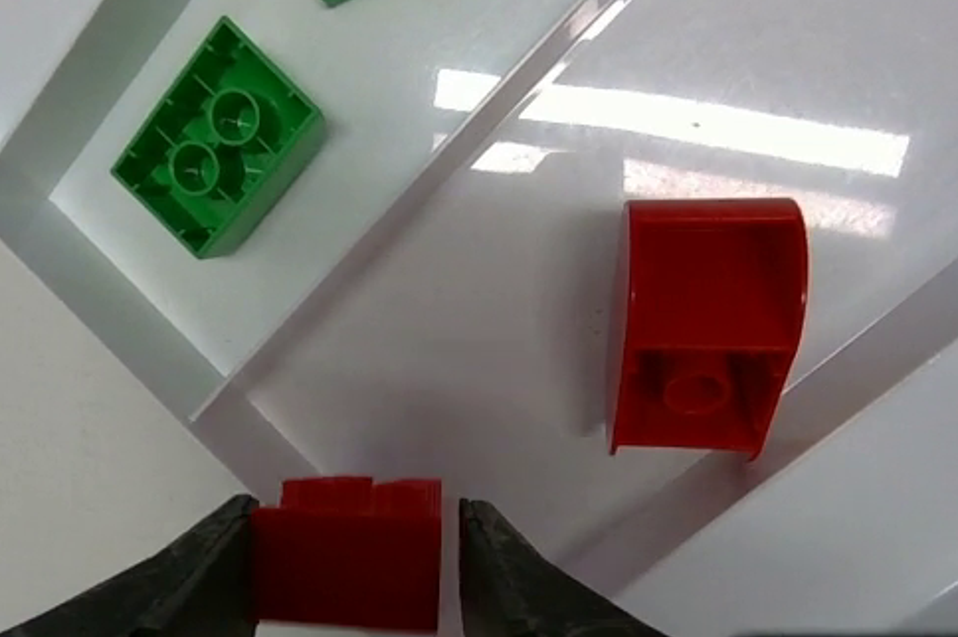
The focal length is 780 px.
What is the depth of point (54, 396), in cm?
24.8
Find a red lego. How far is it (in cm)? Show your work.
Location: (711, 272)
Opposite edges: (702, 447), (713, 200)
Apparent size = √((713 − 702)² + (447 − 200)²) = 247 px
Real size ≈ 5.2 cm
Distance from the camera = focal length × real size / apparent size = 780 × 5.2 / 247 = 16.4 cm
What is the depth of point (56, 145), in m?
0.208
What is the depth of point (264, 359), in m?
0.210
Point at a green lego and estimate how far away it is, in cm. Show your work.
Location: (228, 139)
Opposite edges: (160, 218), (280, 71)
Apparent size = √((280 − 160)² + (218 − 71)²) = 190 px
Real size ≈ 4.7 cm
Distance from the camera = focal length × real size / apparent size = 780 × 4.7 / 190 = 19.3 cm
